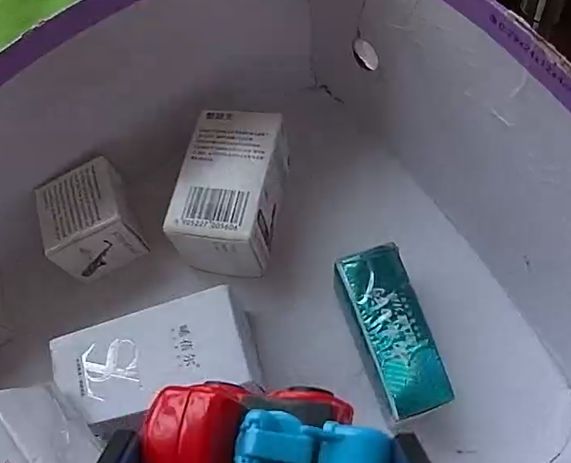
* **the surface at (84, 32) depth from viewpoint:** 177 mm.
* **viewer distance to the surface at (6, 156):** 197 mm.
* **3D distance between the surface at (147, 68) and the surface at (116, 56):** 18 mm.
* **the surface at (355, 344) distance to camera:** 211 mm.
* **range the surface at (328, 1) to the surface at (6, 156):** 164 mm.
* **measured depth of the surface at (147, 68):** 210 mm.
